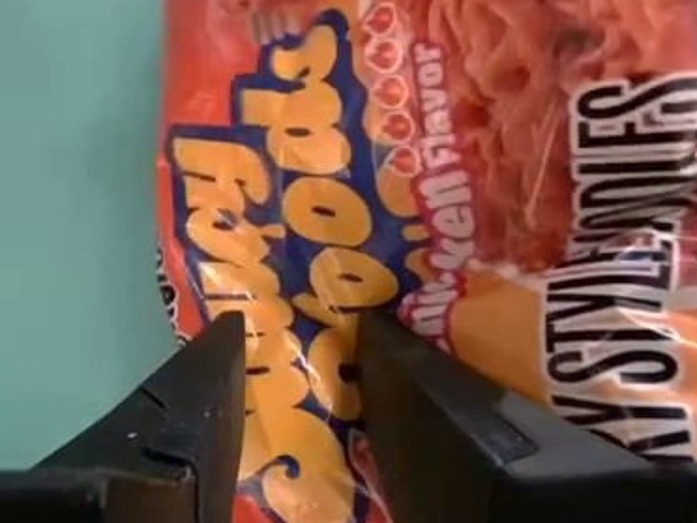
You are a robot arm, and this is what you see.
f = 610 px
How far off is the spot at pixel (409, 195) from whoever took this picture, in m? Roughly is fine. 0.09m.
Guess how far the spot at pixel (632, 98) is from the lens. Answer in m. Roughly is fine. 0.07m.
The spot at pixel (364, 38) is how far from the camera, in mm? 90mm.
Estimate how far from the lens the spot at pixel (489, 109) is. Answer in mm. 84mm.
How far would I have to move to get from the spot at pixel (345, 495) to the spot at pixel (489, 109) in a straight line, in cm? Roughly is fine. 6cm.
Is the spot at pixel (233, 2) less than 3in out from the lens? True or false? False.
